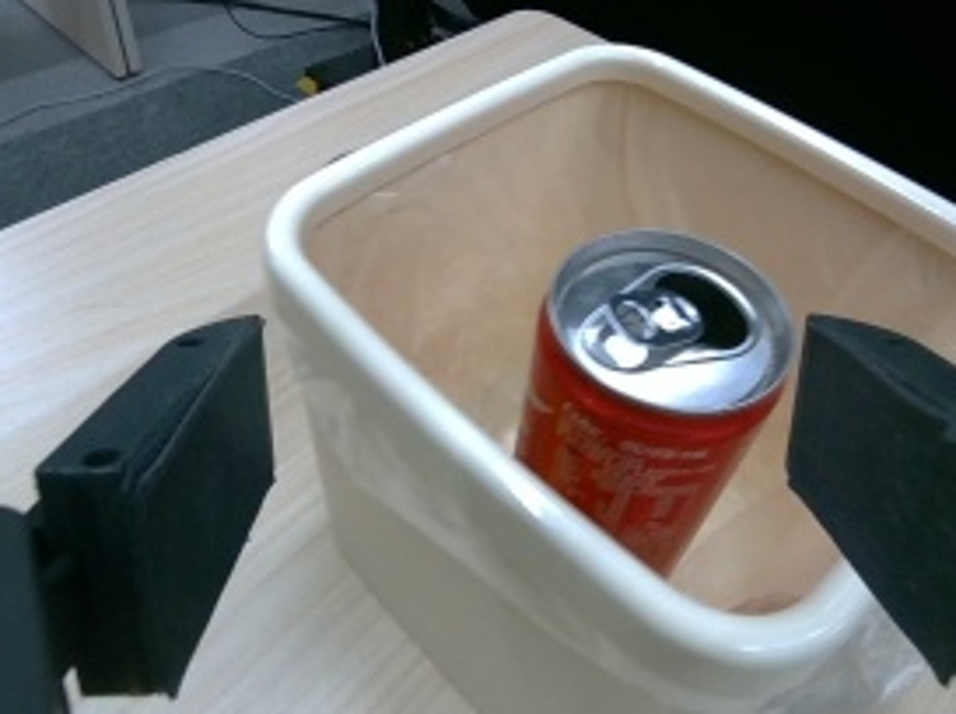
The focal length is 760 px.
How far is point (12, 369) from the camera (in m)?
0.323
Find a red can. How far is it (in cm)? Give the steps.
Position in the image: (663, 320)
Edge pixels: (539, 318), (746, 443)
Size in the image = sqrt((746 - 539)^2 + (443 - 318)^2) = 242 px
True size: about 5.1 cm
Distance = focal length * true size / size in the image = 760 * 5.1 / 242 = 16.0 cm
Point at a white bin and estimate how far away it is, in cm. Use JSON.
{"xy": [421, 239], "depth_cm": 23.8}
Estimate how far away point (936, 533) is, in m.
0.073
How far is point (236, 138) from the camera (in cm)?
45.2
